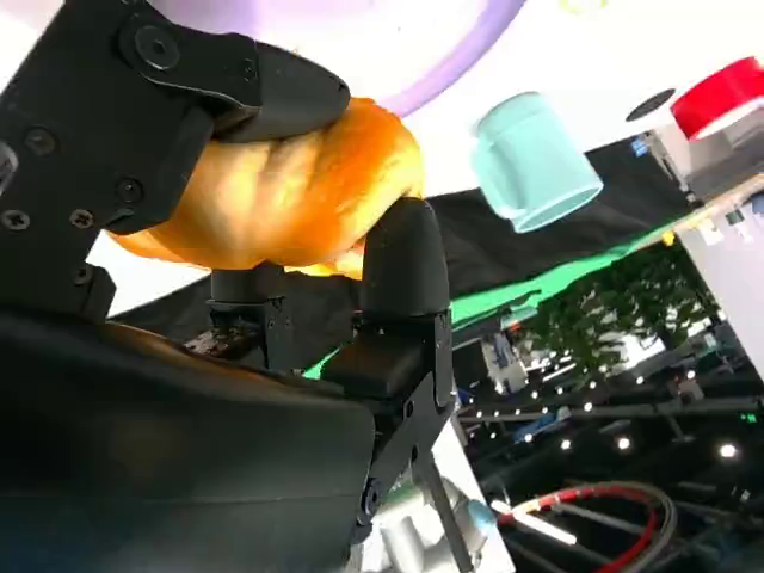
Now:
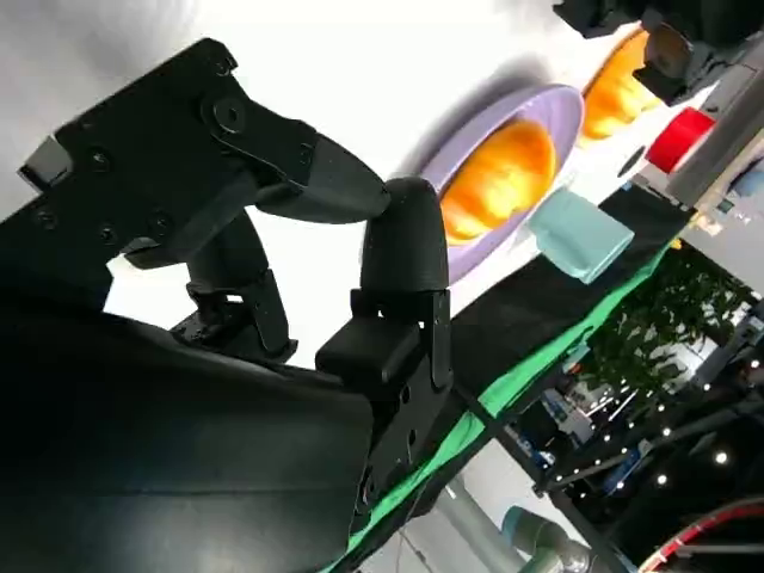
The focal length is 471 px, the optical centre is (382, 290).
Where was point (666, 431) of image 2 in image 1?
[588, 406]
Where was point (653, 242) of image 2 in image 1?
[640, 223]
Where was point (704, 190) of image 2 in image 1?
[722, 192]
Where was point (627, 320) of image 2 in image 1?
[593, 298]
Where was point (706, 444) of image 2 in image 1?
[617, 428]
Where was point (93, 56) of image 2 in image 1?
out of view
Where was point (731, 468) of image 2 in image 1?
[626, 454]
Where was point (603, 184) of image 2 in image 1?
[602, 121]
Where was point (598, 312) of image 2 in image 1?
[552, 277]
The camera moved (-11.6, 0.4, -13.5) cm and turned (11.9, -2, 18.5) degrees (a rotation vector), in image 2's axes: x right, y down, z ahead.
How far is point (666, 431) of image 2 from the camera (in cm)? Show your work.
In image 1: (588, 406)
Lens distortion: small
Corrected for the turn = (588, 406) rotated by (-11.9, 2, -18.5) degrees = (666, 435)
Shift in y = 435 - 431 = 4 px, too small to triangulate
Depth: about 517.1 cm
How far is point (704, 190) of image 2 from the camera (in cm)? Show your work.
In image 1: (722, 192)
Lens distortion: small
Corrected for the turn = (722, 192) rotated by (-11.9, 2, -18.5) degrees = (699, 186)
Shift in x = 699 - 704 = -5 px, too small to triangulate
Depth: about 179.6 cm
